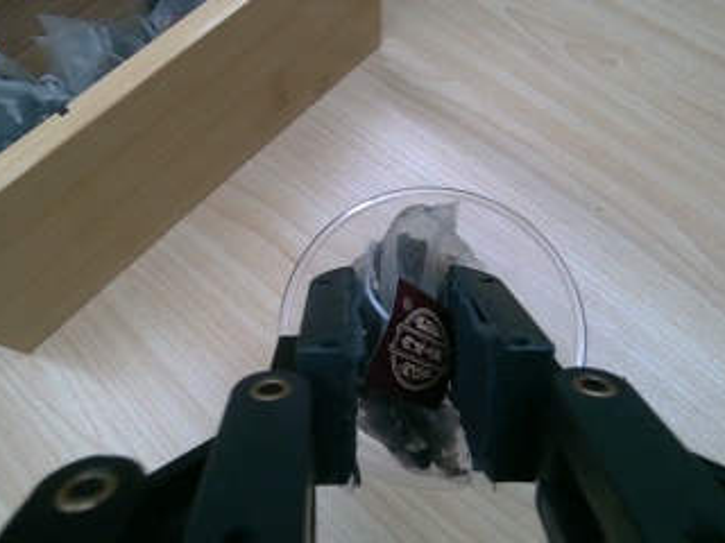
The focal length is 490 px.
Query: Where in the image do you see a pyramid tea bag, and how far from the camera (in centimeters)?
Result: (413, 243), 11.3 cm
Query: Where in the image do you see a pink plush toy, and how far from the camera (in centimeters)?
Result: I don't see a pink plush toy.
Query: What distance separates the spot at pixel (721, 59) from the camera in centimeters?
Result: 25.5 cm
